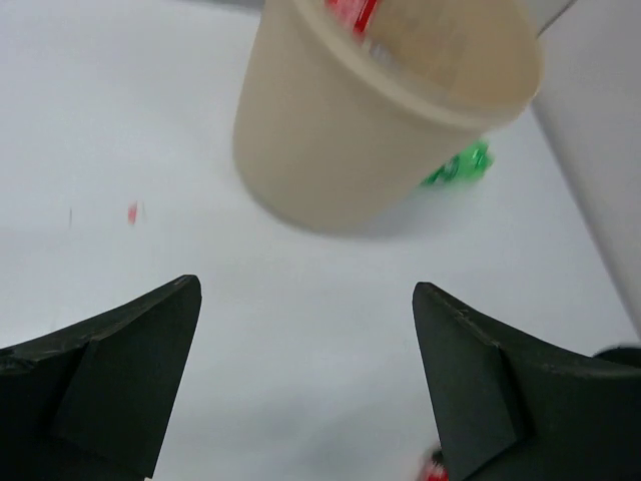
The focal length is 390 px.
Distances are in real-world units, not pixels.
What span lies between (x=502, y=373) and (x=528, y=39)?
14.52 inches

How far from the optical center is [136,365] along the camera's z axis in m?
0.101

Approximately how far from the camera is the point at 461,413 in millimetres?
99

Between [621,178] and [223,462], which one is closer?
[223,462]

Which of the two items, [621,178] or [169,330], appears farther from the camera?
[621,178]

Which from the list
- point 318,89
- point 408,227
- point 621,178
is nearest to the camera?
point 318,89

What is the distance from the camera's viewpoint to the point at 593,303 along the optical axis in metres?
0.632

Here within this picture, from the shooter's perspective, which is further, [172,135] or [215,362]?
[172,135]

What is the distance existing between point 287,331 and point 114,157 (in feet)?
0.839

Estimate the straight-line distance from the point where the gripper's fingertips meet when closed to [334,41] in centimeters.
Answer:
16.9

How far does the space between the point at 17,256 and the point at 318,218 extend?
277 mm

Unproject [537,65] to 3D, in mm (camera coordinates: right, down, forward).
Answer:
(184, -151, 330)

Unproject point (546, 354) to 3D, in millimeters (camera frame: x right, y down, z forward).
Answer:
(45, 22, 78)

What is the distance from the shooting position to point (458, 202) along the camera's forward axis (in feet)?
1.951

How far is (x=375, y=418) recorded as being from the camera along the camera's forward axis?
41.1 cm

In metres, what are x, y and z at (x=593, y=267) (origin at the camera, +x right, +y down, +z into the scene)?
(0.471, 0.039, 0.671)

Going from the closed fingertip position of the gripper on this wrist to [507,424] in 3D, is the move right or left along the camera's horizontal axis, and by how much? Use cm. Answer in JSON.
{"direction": "right", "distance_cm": 4.2}

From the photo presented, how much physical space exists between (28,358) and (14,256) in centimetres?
34.1

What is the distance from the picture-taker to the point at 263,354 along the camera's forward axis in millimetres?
392

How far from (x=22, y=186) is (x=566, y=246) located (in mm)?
760

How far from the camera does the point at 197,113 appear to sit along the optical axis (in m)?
0.470

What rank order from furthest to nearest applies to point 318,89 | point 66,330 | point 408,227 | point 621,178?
point 621,178, point 408,227, point 318,89, point 66,330

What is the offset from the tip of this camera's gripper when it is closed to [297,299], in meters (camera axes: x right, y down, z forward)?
(-0.018, 0.043, 0.280)

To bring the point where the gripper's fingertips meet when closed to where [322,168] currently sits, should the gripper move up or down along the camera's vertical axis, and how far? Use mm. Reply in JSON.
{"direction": "up", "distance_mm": 81}

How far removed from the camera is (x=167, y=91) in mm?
464

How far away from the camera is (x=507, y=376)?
0.075 metres

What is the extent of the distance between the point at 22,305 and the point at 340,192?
288 mm
